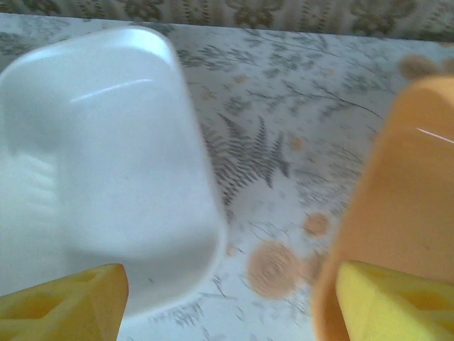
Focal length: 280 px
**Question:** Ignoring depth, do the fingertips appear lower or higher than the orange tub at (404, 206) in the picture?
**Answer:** The fingertips are lower in the picture.

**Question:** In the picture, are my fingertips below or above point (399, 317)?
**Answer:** The fingertips appear above point (399, 317) in the picture.

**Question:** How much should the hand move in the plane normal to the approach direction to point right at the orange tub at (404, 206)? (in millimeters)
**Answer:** It's 157 millimeters right and 61 millimeters down in the gripper's frame.

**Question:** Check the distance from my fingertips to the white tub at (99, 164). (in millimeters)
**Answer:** About 224 millimeters straight-line.

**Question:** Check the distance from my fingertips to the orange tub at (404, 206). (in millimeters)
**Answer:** About 217 millimeters straight-line.

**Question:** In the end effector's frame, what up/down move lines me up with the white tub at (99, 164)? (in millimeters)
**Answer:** The gripper's vertical error to the white tub at (99, 164), expressed in its own frame, is 38 millimeters down.

